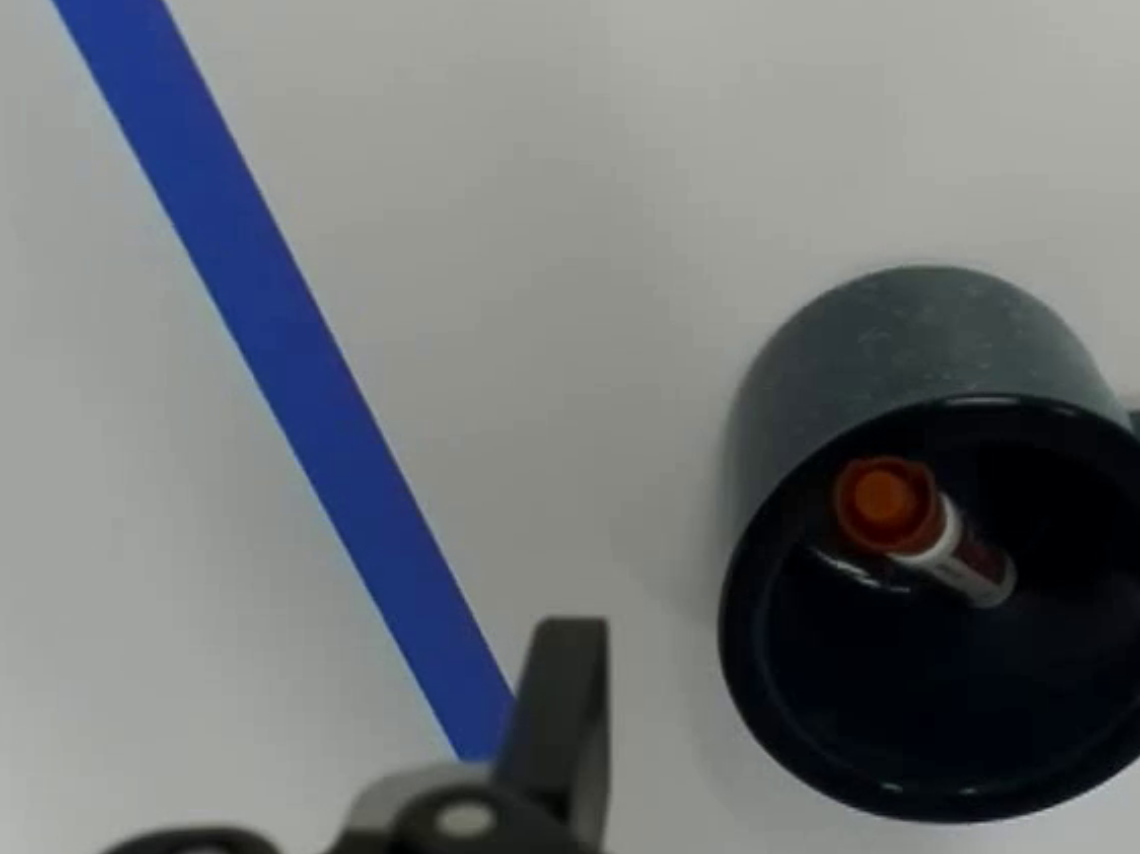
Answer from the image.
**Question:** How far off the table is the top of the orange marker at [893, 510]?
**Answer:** 10.8 cm

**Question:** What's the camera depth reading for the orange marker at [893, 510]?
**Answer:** 26.6 cm

